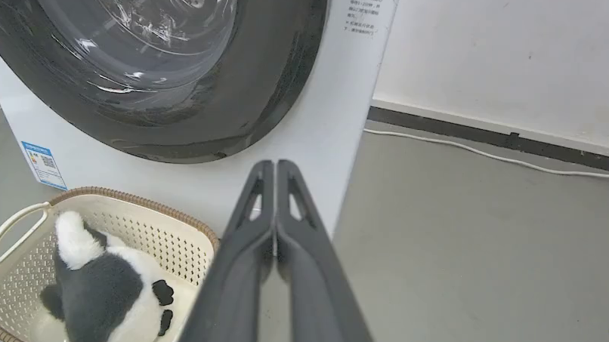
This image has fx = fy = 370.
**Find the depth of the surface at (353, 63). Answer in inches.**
15.5 inches

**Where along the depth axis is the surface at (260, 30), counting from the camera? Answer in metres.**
0.360 metres

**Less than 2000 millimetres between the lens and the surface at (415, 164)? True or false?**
true

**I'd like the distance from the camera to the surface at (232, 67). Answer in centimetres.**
39.7 centimetres

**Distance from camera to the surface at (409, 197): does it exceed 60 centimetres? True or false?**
true

